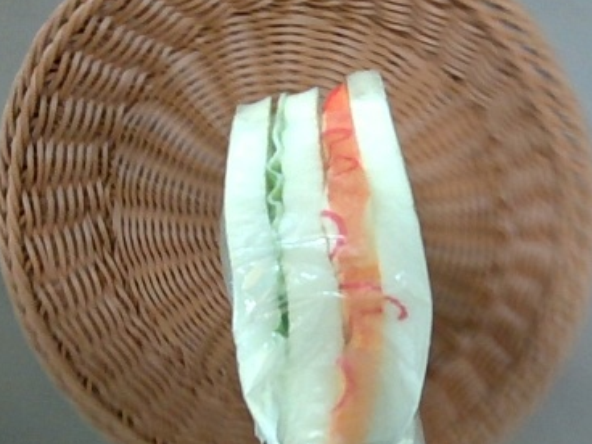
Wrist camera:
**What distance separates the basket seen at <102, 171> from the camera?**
Around 360 millimeters.

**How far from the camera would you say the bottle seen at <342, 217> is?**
No bottle visible.

